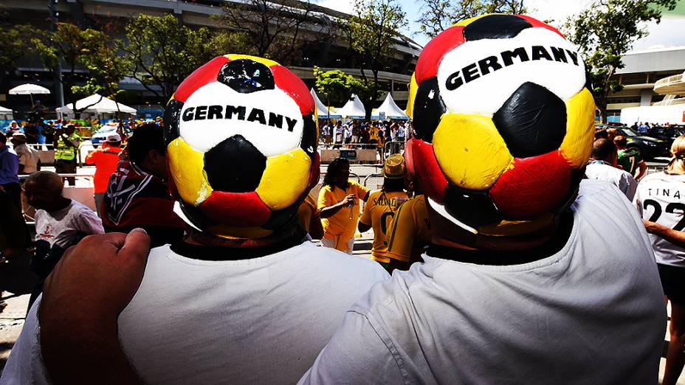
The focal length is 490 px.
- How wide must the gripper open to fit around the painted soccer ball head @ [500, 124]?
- 9.2 in.
